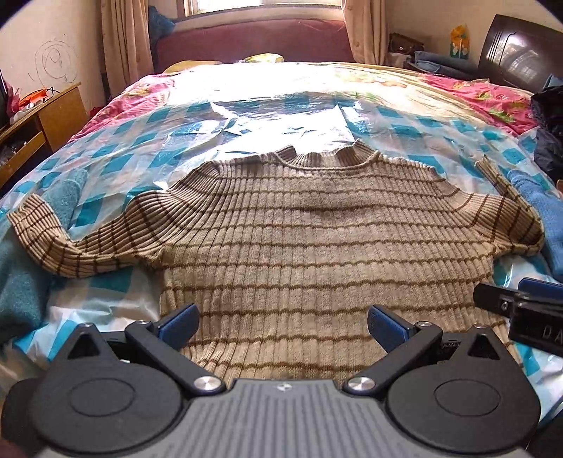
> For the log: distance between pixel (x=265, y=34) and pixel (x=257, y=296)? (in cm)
Close to 222.2cm.
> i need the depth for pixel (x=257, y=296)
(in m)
Estimated at 0.234m.
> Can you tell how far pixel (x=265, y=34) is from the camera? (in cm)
It's about 161.3cm away.
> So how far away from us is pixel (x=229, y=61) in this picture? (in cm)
174.9cm.
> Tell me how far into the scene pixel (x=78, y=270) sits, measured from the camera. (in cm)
Roughly 23.6cm.
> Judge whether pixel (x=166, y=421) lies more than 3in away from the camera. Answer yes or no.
no
